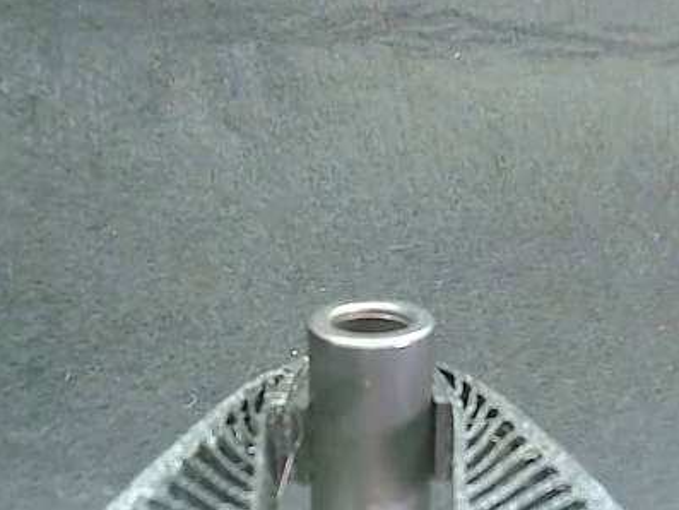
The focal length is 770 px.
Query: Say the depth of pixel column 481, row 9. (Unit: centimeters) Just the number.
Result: 27.6
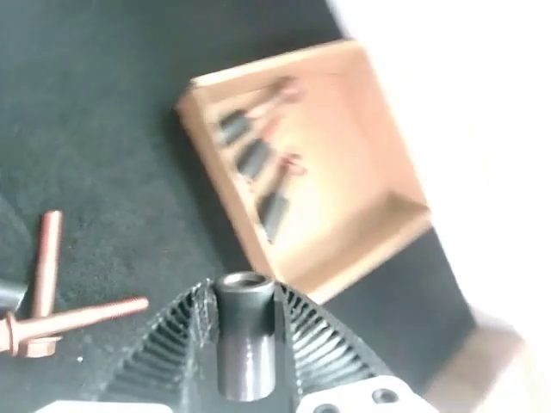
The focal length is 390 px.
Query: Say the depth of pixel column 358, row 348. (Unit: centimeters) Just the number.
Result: 9.3
